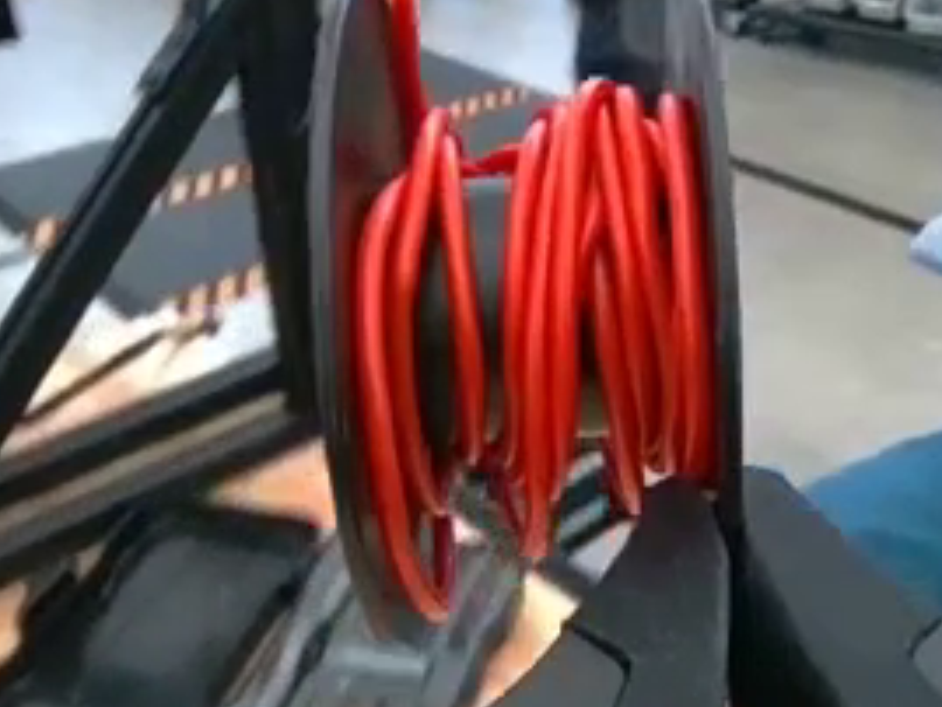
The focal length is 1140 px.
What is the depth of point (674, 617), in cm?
7.3
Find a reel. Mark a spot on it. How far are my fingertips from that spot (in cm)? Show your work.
Where the fingertips would meet: at (731, 527), depth: about 11.0 cm
Reel: at (425, 341), depth: about 11.3 cm
Forward = object depth - fingertip depth = 11.3 - 11.0 = 0.3 cm
Right of the fingertips: about -3.0 cm
Down from the fingertips: about -1.8 cm
Total distance = sqrt(forward^2 + right^2 + down^2) = sqrt(0.3^2 + (-3.0)^2 + (-1.8)^2) = 3.5 cm
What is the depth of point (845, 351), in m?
2.195
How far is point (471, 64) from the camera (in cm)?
359.0
